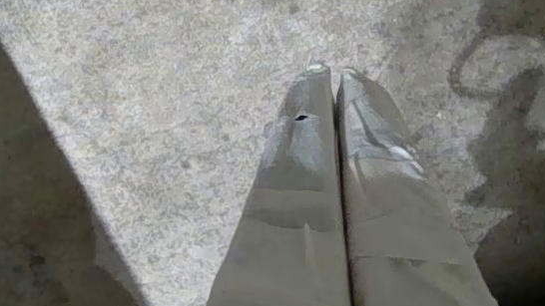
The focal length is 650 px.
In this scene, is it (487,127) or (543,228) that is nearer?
(487,127)

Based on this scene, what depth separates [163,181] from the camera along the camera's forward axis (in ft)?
1.61

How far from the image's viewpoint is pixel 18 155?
0.49m

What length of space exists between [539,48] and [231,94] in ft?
0.69

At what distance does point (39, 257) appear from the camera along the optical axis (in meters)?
0.53

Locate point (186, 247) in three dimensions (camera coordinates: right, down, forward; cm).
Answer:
(-6.9, 7.4, 51.7)

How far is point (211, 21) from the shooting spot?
0.43 metres

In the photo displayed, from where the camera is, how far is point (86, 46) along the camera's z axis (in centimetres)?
44.8

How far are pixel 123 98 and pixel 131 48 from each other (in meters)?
0.04

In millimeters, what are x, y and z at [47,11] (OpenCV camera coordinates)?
(-155, -98, 439)

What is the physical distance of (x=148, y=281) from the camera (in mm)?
533

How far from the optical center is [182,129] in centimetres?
47.1

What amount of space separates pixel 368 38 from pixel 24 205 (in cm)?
29.5

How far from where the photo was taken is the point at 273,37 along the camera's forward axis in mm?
437

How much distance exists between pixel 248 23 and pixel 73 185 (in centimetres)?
18.8

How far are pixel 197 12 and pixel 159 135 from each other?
0.319ft

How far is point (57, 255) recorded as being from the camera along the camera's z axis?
528 millimetres

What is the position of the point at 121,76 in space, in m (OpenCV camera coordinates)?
(-0.108, -0.055, 0.456)

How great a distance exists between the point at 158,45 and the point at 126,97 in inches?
1.84
